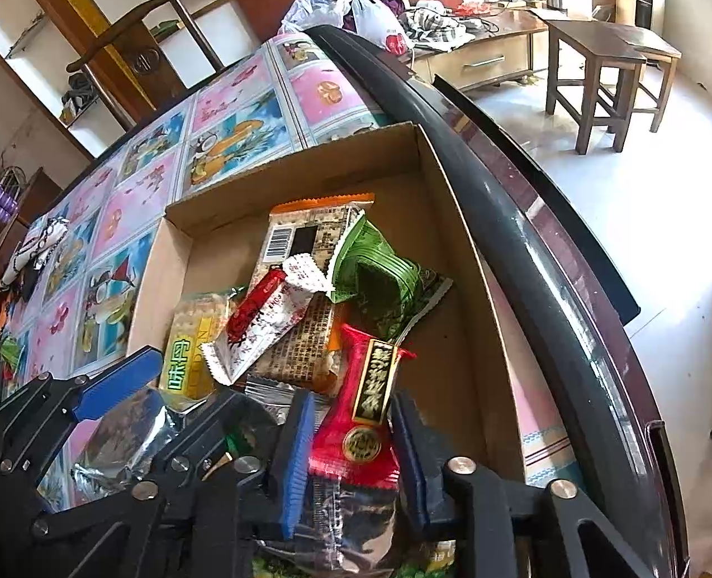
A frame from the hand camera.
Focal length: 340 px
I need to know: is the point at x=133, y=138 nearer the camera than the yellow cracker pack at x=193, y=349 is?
No
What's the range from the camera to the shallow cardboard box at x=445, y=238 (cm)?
The depth is 18.8 centimeters.
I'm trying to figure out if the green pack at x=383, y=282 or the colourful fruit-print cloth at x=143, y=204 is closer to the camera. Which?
Should be the green pack.
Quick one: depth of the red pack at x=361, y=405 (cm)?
Depth: 11.1 centimeters.
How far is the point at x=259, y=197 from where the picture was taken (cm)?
About 23.9 centimeters from the camera.
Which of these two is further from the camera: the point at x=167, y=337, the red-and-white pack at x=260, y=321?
It would be the point at x=167, y=337.
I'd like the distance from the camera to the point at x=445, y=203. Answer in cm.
17.9 centimeters from the camera.
